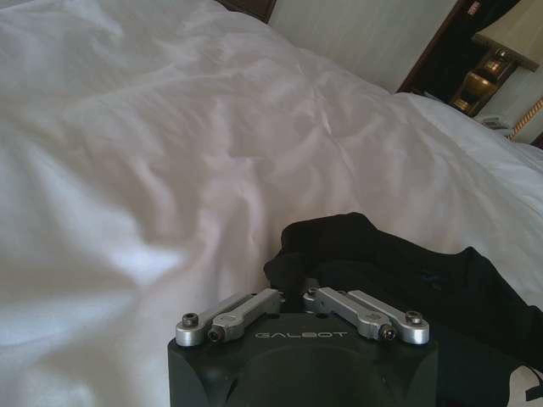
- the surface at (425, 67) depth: 3.172 m
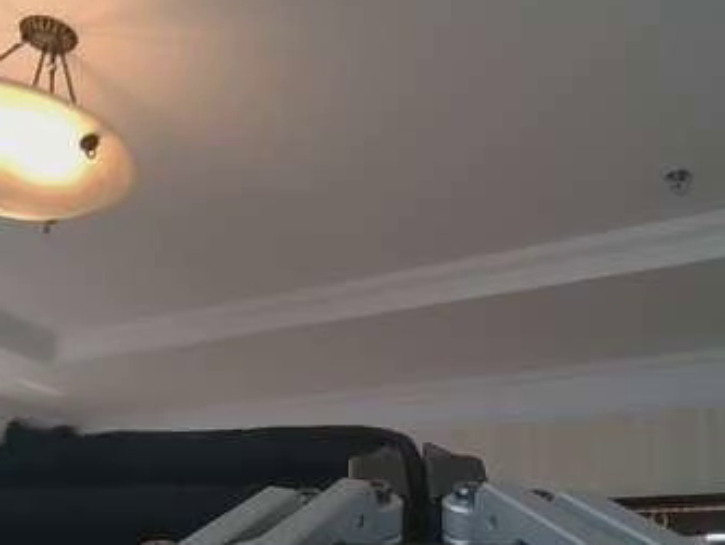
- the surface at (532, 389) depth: 3.572 m
